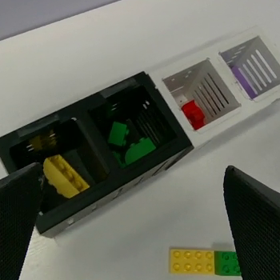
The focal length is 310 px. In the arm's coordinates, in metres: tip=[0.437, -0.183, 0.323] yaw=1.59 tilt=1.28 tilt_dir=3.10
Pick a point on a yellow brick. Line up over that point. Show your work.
Yellow brick: at (66, 174)
Spot straight below the gripper: (97, 228)
Error right in the image ≈ -0.046 m
Error up in the image ≈ 0.063 m
Image right, in the arm's axes = (cos(yaw), sin(yaw)) = (cos(1.59), sin(1.59)) = (-0.019, 1.000)
Image up, in the arm's axes = (-sin(yaw), cos(yaw)) = (-1.000, -0.019)
Move = error right × image right + error up × image up = -0.046 × (-0.019, 1.000) + 0.063 × (-1.000, -0.019) = (-0.062, -0.047) m
New position = tip + move = (0.437, -0.183) + (-0.062, -0.047) = (0.375, -0.230) m
Distance to move = √((-0.062)² + (-0.047)²) = 0.078 m
Lined up already (within 0.02 m)? 0.078 ≥ 0.02, so no
